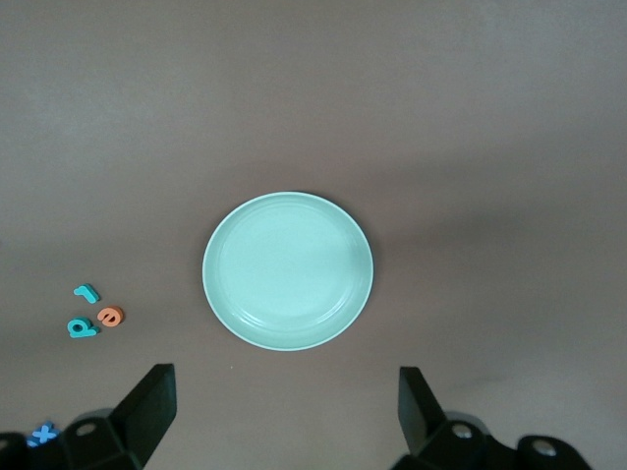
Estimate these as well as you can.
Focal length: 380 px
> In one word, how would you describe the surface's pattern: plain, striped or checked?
Plain
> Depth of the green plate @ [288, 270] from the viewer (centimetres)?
About 46.6 cm.
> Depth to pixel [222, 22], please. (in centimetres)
About 39.0 cm.
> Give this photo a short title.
Plate and small colourful pieces
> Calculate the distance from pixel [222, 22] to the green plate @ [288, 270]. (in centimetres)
About 28.1 cm.
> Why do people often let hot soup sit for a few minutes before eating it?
They let it cool so that it doesn't burn their mouth.
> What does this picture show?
A round, pale turquoise plate sits on a plain grey-brown surface, with a few small blue and orange pieces to its left and dark gripper fingers at the bottom edge.
